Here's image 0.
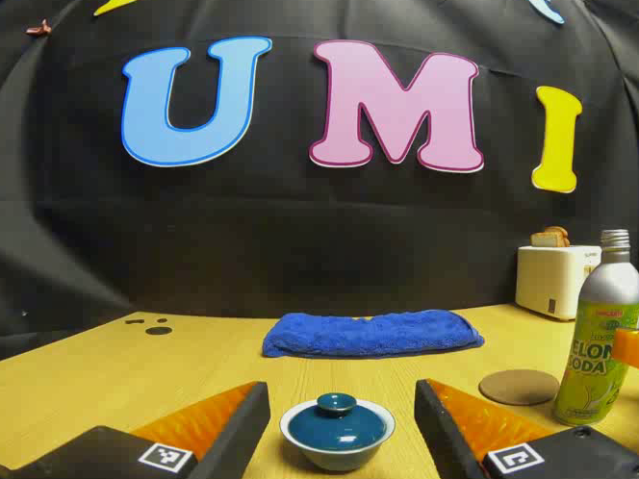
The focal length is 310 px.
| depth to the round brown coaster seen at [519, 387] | 0.227 m |
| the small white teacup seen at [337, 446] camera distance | 0.133 m |
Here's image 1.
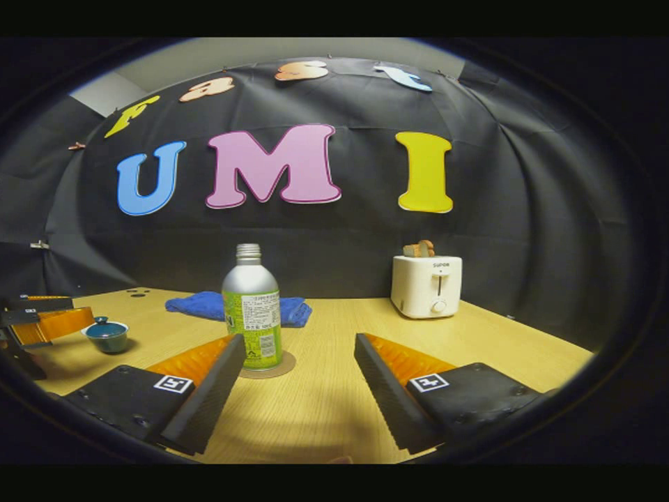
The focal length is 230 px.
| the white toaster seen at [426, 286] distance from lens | 0.418 m |
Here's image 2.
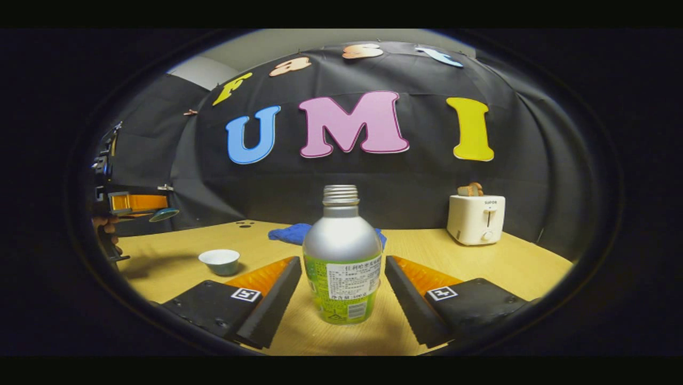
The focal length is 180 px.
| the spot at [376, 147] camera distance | 0.506 m |
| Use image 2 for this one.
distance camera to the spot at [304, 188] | 0.612 m |
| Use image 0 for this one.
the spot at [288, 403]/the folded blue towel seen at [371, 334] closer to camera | the spot at [288, 403] |
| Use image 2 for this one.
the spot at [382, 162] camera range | 0.519 m |
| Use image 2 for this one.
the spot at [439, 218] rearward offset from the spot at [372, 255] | 0.401 m |
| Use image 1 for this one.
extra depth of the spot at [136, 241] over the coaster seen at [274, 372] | 0.296 m |
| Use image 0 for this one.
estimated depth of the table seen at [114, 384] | 0.254 m |
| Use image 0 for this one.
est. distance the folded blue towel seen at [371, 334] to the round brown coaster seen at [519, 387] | 0.216 m |
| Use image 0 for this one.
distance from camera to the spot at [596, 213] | 0.508 m |
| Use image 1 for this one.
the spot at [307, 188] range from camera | 0.534 m |
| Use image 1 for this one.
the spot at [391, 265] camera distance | 0.601 m |
